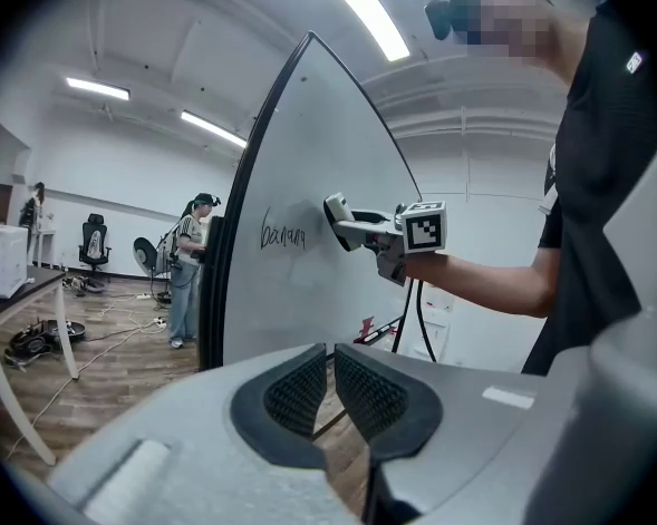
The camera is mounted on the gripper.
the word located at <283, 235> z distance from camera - 12.7 in.
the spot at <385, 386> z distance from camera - 2.5 in.
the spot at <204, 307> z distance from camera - 8.9 in.
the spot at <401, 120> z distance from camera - 65.6 in.
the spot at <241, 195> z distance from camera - 9.6 in.
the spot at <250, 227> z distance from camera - 10.5 in.
